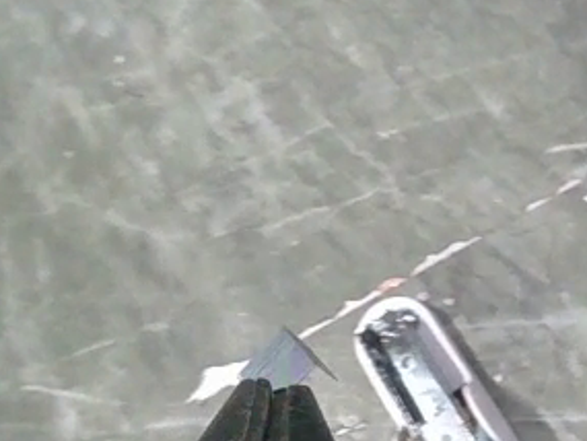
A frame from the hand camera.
Comparing the spot at [295, 400] with the spot at [151, 62], the nearer to the camera is the spot at [295, 400].
Seen from the camera, the spot at [233, 306] lies at a depth of 0.316 m.
In the real scene, the spot at [233, 306] and the spot at [295, 400] are separated by 0.184 m, point to point.
The z-distance from the camera to the spot at [3, 34] is 0.425 m.
The Euclidean distance from the spot at [151, 62] to the spot at [3, 34] measures 0.096 m.
The spot at [466, 147] lies at a distance from the spot at [77, 347] of about 0.167 m.
The camera sees the spot at [466, 147] at a depth of 0.291 m.
The range from the camera to the spot at [77, 347] is 0.346 m.
